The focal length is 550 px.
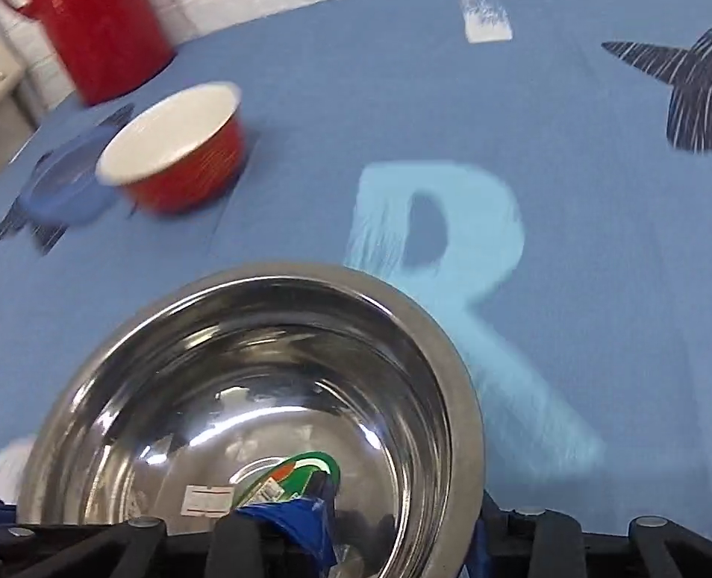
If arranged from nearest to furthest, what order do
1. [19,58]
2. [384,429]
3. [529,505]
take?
[384,429], [529,505], [19,58]

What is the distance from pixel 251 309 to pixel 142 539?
0.308ft

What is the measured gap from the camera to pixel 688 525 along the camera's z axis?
0.542 feet

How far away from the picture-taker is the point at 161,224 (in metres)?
0.384

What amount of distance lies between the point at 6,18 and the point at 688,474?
0.946 meters

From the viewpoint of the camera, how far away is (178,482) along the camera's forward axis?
0.167m

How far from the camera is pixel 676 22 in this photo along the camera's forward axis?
0.408 meters

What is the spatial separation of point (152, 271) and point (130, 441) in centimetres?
20.3

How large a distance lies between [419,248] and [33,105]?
2.587 ft

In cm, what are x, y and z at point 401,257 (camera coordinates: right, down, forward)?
(2.4, -1.7, 29.3)

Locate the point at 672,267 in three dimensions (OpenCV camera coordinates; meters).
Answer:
(0.154, -0.014, 0.241)

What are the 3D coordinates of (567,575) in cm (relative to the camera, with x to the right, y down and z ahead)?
(3.0, 4.1, 6.8)

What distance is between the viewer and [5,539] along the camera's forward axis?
0.367 ft

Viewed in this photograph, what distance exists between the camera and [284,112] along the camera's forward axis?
442 millimetres

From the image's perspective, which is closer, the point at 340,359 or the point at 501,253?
the point at 340,359

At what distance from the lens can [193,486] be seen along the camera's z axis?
16.5 centimetres

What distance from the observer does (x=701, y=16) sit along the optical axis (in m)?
0.411

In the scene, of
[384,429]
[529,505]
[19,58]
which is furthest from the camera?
[19,58]

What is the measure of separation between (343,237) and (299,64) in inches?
10.53

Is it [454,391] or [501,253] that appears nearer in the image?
[454,391]

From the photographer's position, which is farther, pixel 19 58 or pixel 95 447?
pixel 19 58

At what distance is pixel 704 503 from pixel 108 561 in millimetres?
198

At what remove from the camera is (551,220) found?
0.282m
